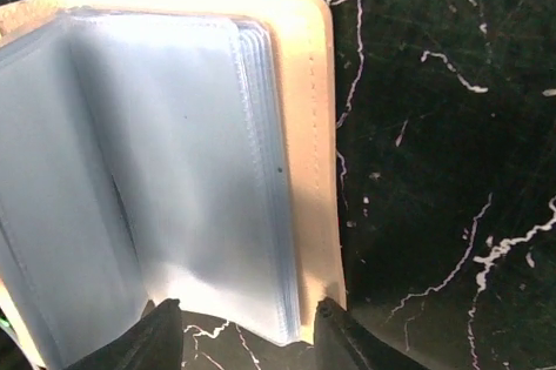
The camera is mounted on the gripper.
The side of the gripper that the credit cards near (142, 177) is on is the left.
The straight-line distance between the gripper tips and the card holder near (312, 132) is 5.7 cm.
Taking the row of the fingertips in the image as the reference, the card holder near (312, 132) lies above it.
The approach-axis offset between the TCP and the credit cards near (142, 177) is 2.7 cm.
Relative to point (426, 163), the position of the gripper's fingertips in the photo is lower.
